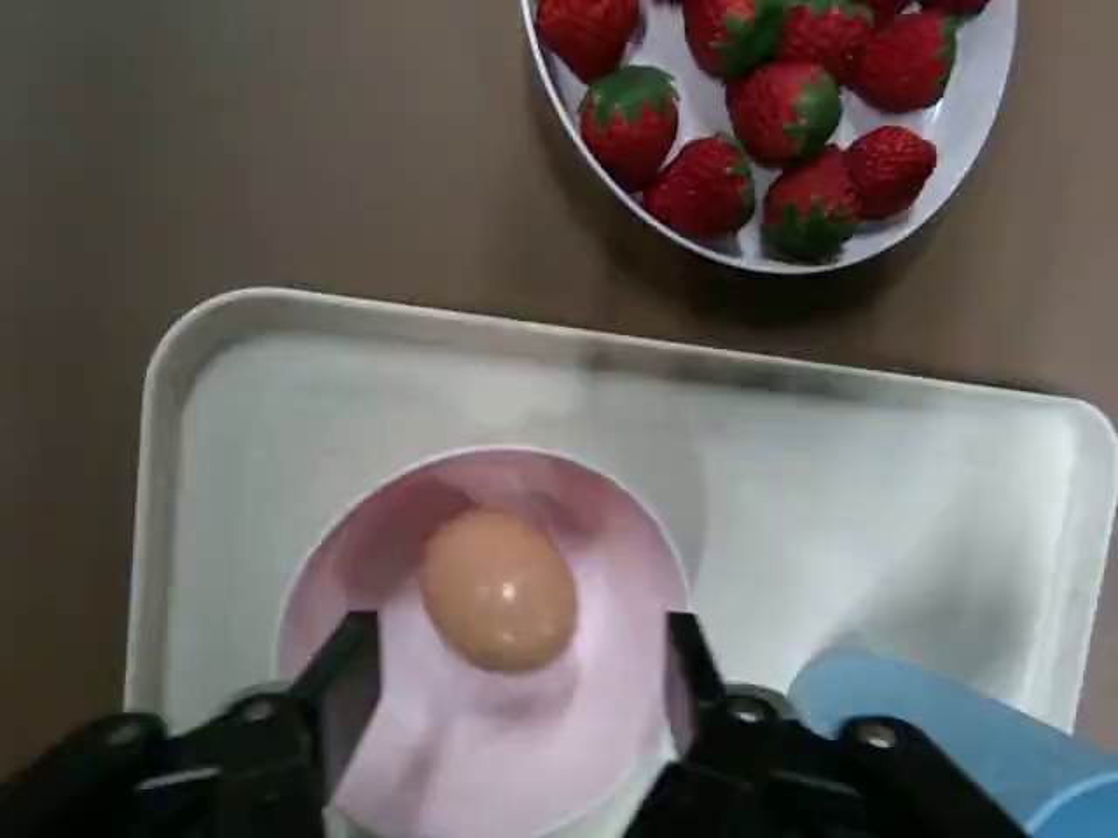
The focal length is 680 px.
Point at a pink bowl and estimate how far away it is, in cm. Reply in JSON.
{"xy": [586, 735], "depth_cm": 22.7}
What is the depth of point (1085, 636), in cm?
31.1
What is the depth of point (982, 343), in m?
0.28
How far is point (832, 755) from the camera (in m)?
0.10
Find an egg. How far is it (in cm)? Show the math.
Position in the image: (498, 589)
Edges: (437, 530), (560, 653)
Span in pixels = √((560 − 437)² + (653 − 530)²) = 174 px
Real span ≈ 4.6 cm
Depth = focal length × real span / span in pixels = 680 × 4.6 / 174 = 18.0 cm
